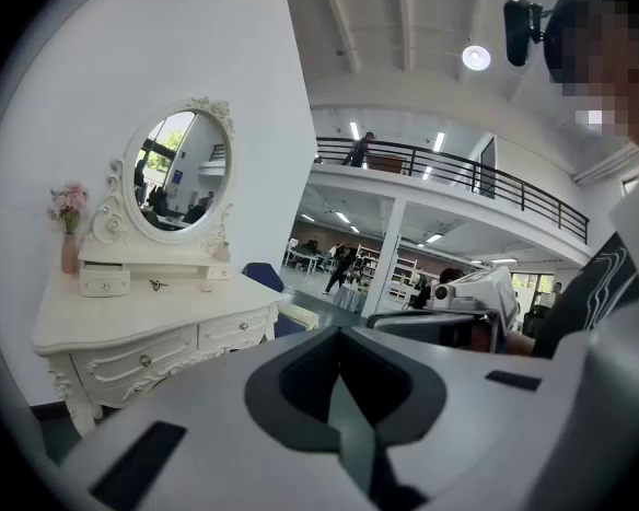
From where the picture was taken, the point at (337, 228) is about 20.2 feet away.
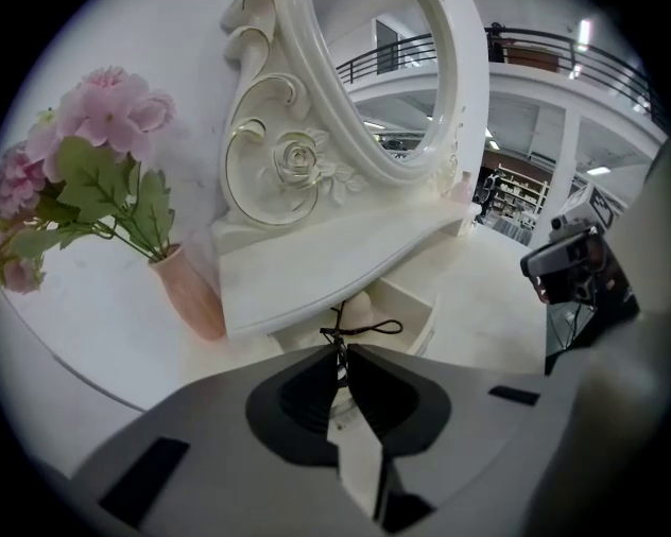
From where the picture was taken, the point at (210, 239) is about 0.5 feet away.
